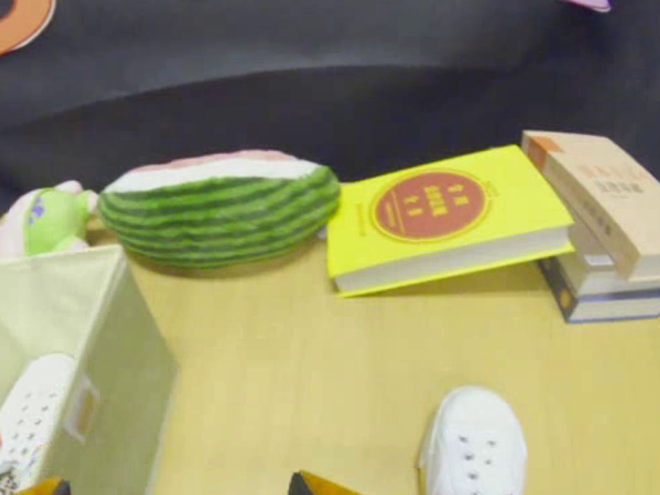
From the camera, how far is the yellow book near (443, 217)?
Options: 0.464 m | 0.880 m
0.464 m
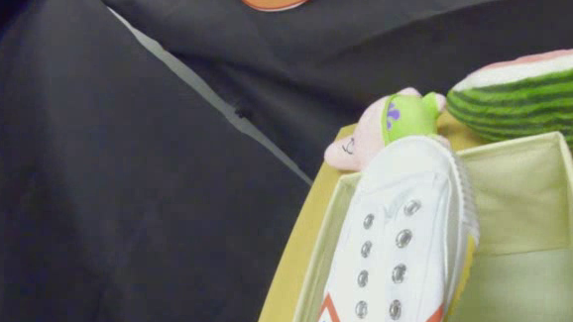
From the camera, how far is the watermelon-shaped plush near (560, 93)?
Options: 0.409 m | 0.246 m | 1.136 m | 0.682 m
0.246 m
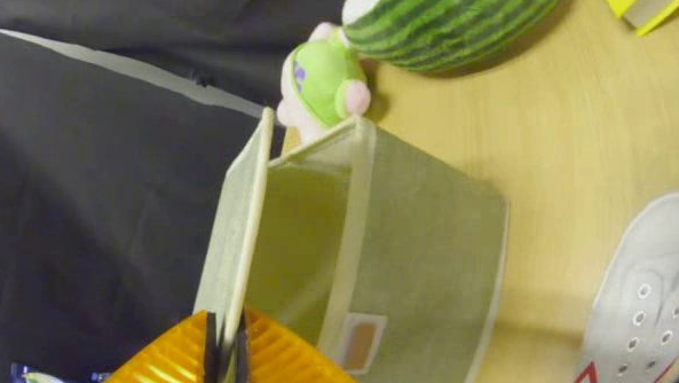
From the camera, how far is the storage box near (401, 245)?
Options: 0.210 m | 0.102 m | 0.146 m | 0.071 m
0.210 m
